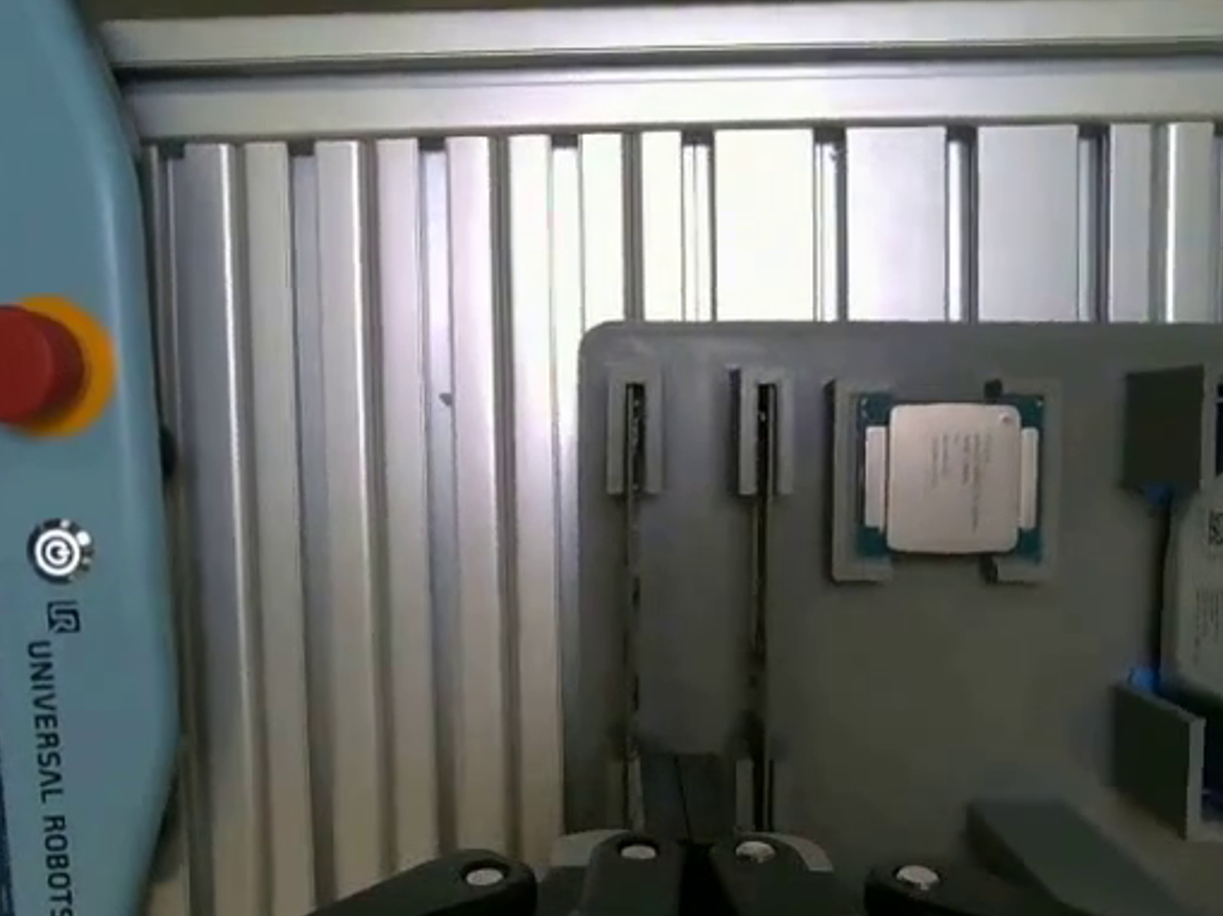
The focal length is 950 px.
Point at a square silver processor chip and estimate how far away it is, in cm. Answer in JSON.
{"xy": [950, 454], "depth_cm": 26.6}
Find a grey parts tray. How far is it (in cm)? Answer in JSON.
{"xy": [934, 689], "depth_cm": 28.3}
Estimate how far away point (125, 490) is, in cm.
25.2
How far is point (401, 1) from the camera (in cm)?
111.2
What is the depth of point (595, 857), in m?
0.108
